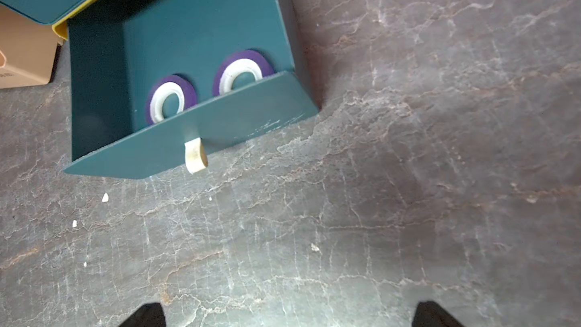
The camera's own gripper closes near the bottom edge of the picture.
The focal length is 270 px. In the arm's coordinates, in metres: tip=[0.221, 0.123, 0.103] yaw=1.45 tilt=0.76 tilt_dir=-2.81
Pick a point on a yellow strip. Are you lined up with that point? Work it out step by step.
Yellow strip: at (60, 26)
Spot straight below the gripper: (339, 275)
Error right in the picture ≈ -0.207 m
Error up in the picture ≈ 0.178 m
Picture right, in the arm's axes = (cos(yaw), sin(yaw)) = (cos(1.45), sin(1.45)) = (0.121, 0.993)
Picture up, in the arm's axes = (-sin(yaw), cos(yaw)) = (-0.993, 0.121)
Move = error right × picture right + error up × picture up = -0.207 × (0.121, 0.993) + 0.178 × (-0.993, 0.121) = (-0.202, -0.184) m
New position = tip + move = (0.221, 0.123) + (-0.202, -0.184) = (0.019, -0.061) m
Length of the move = √((-0.202)² + (-0.184)²) = 0.273 m
Lined up (within 0.02 m)? 0.273 ≥ 0.02, so no
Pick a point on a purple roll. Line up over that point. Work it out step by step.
Purple roll: at (245, 62)
Spot straight below the gripper: (339, 275)
Error right in the picture ≈ -0.069 m
Error up in the picture ≈ 0.153 m
Picture right, in the arm's axes = (cos(yaw), sin(yaw)) = (cos(1.45), sin(1.45)) = (0.121, 0.993)
Picture up, in the arm's axes = (-sin(yaw), cos(yaw)) = (-0.993, 0.121)
Move = error right × picture right + error up × picture up = -0.069 × (0.121, 0.993) + 0.153 × (-0.993, 0.121) = (-0.160, -0.050) m
New position = tip + move = (0.221, 0.123) + (-0.160, -0.050) = (0.061, 0.073) m
Length of the move = √((-0.160)² + (-0.050)²) = 0.168 m
Lined up to begin with (within 0.02 m)? 0.168 ≥ 0.02, so no
